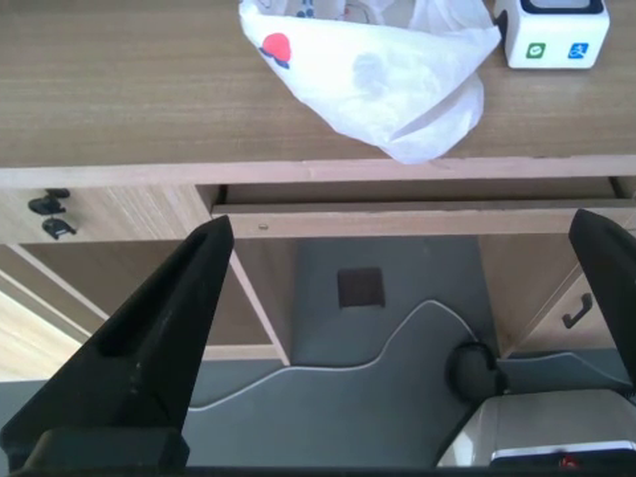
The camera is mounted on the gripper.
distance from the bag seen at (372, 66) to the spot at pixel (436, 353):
32.0 in
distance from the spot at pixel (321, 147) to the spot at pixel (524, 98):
8.8 in
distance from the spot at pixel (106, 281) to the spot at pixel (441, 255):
31.0 in
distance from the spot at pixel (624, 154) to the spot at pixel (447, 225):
7.9 in
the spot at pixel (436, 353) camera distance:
39.7 in
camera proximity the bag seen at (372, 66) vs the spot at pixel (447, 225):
the bag seen at (372, 66)
